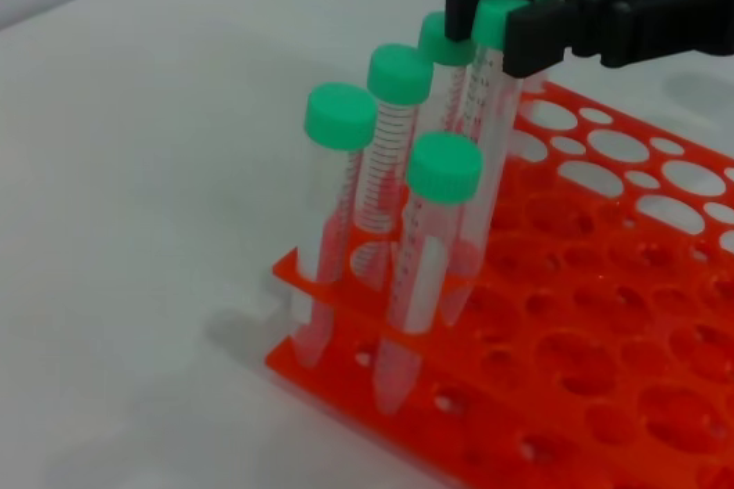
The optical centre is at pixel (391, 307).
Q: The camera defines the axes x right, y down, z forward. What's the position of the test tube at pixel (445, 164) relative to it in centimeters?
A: (1.5, -3.9, 23.1)
